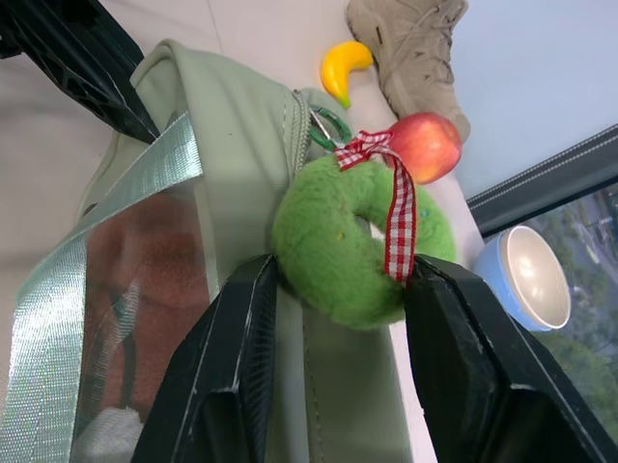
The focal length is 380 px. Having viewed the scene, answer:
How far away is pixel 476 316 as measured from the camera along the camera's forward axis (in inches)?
2.60

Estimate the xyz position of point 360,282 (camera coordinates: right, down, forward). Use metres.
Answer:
(0.013, 0.013, 0.091)

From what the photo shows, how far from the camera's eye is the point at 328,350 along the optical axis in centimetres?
9.9

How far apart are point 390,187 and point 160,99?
0.095m

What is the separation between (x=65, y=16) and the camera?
0.445 ft

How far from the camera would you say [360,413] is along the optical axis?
0.101m

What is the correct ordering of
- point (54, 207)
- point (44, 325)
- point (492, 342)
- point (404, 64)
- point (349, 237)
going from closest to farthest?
point (492, 342) < point (349, 237) < point (44, 325) < point (54, 207) < point (404, 64)

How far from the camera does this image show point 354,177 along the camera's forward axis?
10.0cm

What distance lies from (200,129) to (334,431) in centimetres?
9.4

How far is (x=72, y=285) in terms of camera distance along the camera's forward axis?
13.6cm

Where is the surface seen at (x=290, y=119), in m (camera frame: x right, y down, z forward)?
(-0.005, -0.038, 0.129)

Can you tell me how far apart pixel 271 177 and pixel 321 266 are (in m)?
0.039

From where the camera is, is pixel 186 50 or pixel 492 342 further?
pixel 186 50

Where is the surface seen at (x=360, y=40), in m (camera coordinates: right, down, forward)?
(0.077, -0.259, 0.518)

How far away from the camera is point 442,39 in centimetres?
48.8

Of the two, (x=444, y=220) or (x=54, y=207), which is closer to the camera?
(x=444, y=220)

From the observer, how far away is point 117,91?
0.463 ft

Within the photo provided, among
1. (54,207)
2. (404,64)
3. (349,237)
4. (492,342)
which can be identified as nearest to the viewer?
(492,342)

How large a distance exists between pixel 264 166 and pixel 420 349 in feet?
0.231

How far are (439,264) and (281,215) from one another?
4.0 centimetres

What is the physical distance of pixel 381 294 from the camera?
0.091 meters

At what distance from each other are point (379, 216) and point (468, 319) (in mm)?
41
